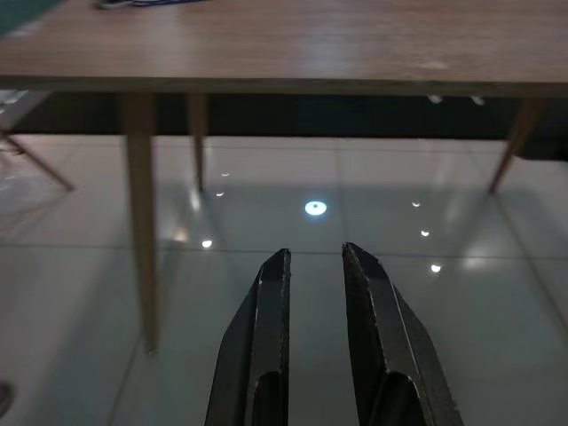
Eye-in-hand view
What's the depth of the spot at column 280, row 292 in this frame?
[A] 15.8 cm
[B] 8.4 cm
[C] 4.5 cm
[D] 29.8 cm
[B] 8.4 cm
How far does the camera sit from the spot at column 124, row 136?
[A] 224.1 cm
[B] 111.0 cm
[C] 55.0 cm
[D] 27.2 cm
[C] 55.0 cm
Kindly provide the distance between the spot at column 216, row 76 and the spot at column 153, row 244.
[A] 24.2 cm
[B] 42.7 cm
[B] 42.7 cm
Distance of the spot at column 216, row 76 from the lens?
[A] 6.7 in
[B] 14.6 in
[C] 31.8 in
[B] 14.6 in
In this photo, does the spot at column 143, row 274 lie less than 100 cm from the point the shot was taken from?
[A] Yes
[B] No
[A] Yes
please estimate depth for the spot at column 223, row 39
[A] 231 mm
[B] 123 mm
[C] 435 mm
[C] 435 mm
